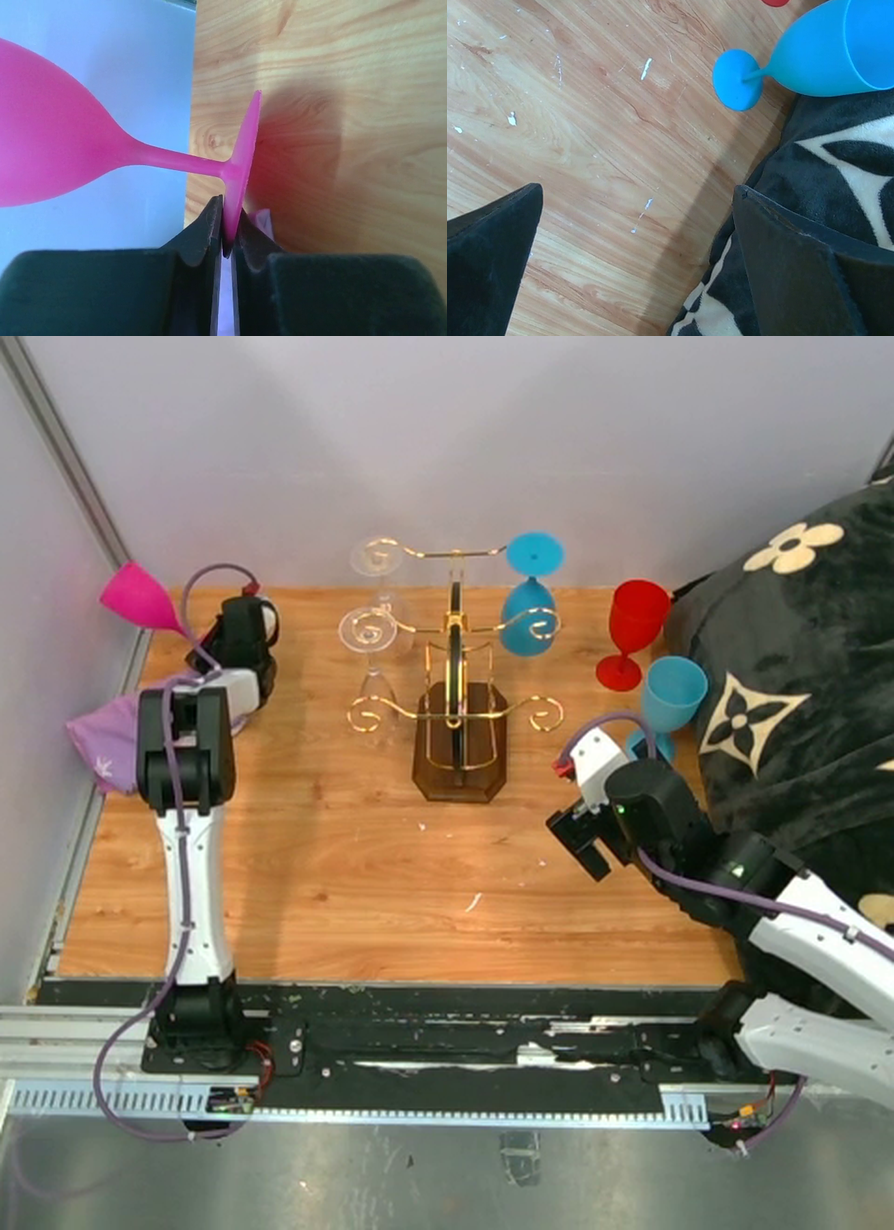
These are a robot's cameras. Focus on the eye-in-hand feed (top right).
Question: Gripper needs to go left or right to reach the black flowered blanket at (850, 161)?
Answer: Right.

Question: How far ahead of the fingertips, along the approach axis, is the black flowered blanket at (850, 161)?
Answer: 7.8 cm more.

